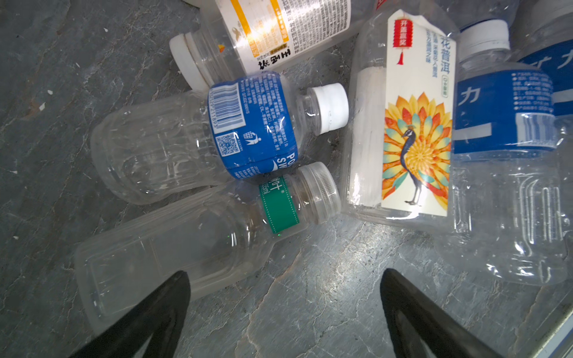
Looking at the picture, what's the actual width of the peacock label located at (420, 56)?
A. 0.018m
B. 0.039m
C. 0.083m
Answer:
B. 0.039m
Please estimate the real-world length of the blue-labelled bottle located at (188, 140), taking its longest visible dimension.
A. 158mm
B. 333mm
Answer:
A. 158mm
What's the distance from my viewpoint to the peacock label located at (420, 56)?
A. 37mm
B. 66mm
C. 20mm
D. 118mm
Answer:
D. 118mm
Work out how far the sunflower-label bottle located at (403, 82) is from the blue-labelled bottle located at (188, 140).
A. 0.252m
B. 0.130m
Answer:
B. 0.130m
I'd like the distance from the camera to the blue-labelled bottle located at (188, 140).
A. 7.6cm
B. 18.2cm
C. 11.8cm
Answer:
C. 11.8cm
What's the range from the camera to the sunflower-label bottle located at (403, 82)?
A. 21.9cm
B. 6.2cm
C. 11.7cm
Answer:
C. 11.7cm
